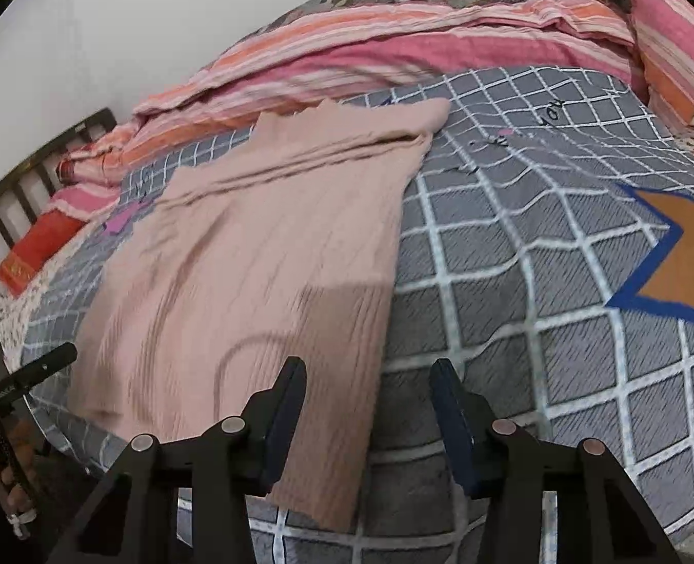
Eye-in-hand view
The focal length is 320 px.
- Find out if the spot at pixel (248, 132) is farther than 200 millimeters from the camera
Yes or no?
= yes
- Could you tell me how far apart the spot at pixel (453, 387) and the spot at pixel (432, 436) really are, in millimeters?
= 34
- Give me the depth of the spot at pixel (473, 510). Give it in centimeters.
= 8.8
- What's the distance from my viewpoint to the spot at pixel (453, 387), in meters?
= 0.090
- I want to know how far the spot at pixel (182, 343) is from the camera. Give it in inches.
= 6.7
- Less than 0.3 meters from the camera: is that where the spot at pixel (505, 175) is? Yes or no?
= yes
